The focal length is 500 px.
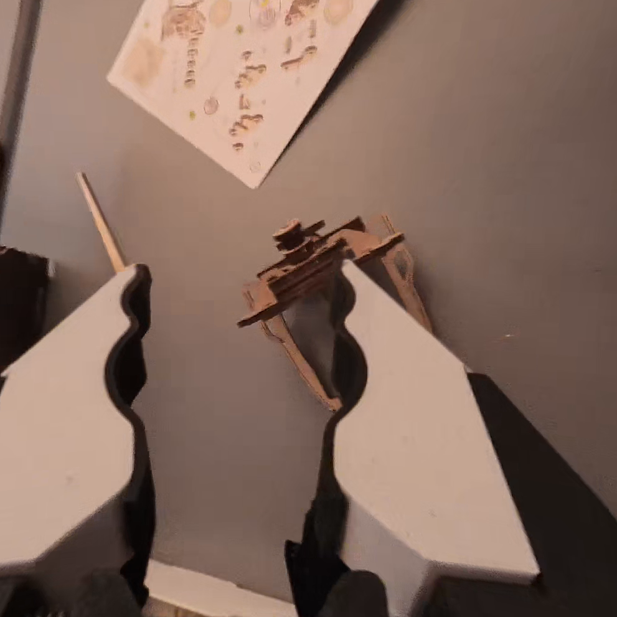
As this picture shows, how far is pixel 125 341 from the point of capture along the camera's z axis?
97 mm

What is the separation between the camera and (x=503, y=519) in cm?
7.1

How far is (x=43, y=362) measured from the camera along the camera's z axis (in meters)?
0.090

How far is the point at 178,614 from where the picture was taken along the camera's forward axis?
0.756 feet

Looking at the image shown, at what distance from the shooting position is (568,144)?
236 mm

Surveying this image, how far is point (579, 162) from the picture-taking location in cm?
23.4

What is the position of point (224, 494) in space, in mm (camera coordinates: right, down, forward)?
(-48, 99, 260)

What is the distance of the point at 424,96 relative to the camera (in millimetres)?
256

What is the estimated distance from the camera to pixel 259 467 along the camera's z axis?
257 millimetres

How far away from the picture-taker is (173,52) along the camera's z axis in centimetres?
29.8
